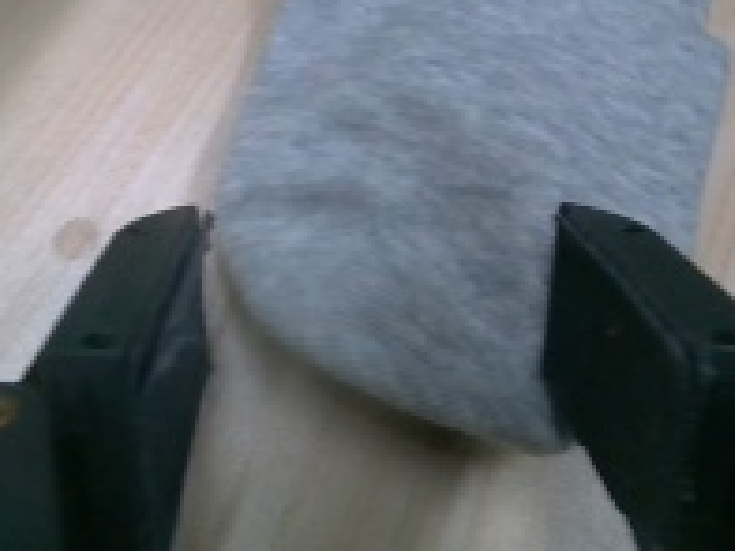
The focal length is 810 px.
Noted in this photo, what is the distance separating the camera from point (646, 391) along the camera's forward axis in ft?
0.251

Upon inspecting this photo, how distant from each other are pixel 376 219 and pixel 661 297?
5.0cm

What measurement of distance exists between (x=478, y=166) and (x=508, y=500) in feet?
0.153

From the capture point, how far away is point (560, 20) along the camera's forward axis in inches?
5.39

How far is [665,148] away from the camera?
0.129 metres

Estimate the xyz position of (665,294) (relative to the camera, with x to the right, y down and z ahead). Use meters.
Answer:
(0.027, 0.002, 0.078)

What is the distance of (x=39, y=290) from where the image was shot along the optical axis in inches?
4.24

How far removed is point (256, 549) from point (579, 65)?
88 mm

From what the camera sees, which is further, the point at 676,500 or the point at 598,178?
the point at 598,178

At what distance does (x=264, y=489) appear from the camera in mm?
105

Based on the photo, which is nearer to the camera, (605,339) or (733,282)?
(605,339)

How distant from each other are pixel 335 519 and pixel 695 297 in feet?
0.174

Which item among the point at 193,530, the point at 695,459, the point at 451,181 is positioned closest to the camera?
the point at 695,459

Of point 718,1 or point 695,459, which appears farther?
point 718,1

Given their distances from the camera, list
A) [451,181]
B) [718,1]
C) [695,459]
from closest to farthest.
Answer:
[695,459] < [451,181] < [718,1]

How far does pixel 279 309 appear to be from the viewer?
0.109 metres

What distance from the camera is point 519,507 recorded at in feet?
0.368

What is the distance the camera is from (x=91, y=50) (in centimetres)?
12.5

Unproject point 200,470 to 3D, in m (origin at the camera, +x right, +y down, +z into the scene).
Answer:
(-0.021, 0.025, 0.104)

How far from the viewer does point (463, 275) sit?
0.118 m

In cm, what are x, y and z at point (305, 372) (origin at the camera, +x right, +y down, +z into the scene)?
(-0.9, 1.3, 11.3)

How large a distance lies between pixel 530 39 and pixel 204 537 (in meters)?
0.090
